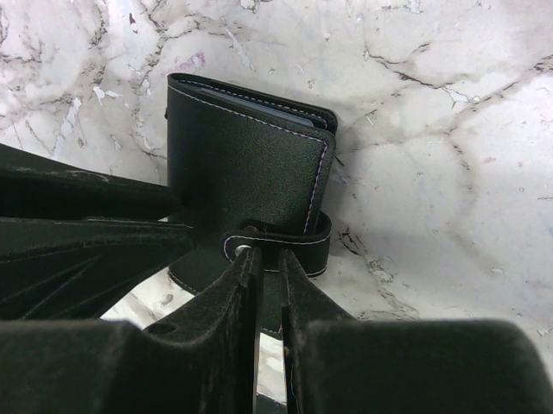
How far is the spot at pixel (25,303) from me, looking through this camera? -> 0.129 meters.
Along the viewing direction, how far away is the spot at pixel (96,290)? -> 0.144 meters.
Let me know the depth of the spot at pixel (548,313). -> 0.129 meters.
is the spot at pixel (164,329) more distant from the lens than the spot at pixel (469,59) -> Nope.
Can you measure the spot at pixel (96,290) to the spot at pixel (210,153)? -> 0.069 meters.
